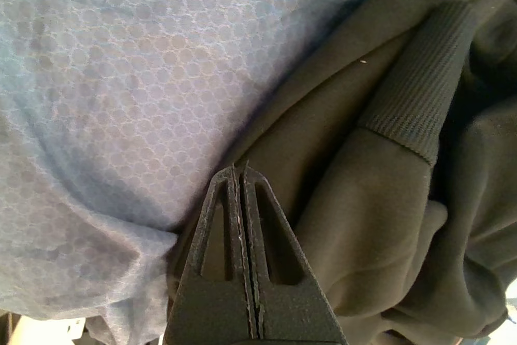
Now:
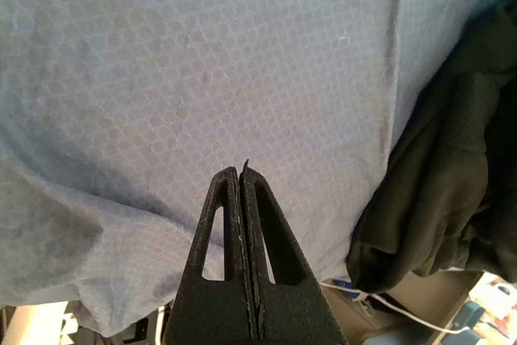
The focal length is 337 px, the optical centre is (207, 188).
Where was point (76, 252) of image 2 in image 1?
[109, 276]
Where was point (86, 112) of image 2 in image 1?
[129, 143]
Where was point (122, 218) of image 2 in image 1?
[156, 246]
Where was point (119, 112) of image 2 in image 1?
[161, 143]
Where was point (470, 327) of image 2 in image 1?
out of view
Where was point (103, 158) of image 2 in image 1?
[141, 186]
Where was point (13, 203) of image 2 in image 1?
[52, 226]
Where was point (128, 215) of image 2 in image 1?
[161, 243]
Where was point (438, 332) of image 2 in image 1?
out of view
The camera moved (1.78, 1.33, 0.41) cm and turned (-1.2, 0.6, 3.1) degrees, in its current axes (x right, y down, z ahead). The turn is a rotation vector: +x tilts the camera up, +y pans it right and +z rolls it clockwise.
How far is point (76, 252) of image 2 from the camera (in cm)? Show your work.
Match in image 1: (109, 276)
Lens distortion: small
Corrected for the turn = (109, 276) rotated by (1.2, -0.6, -3.1) degrees = (110, 274)
Shift in x = 110 − 76 = 34 px
Pixels from centre = 110 − 207 = -97 px
Depth = (focal length × move right − pixels from centre × move ahead) / shift = (337 × 1.78 − (-97) × 0.41) / 34 = (599.86 − (-39.77)) / 34 = 639.63 / 34 = 18.8 cm
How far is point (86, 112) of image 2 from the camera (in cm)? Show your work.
Match in image 1: (129, 143)
Lens distortion: small
Corrected for the turn = (129, 143) rotated by (1.2, -0.6, -3.1) degrees = (123, 140)
Shift in x = 123 − 86 = 37 px
Pixels from centre = 123 − 207 = -84 px
Depth = (focal length × move right − pixels from centre × move ahead) / shift = (337 × 1.78 − (-84) × 0.41) / 37 = (599.86 − (-34.44)) / 37 = 634.3 / 37 = 17.1 cm
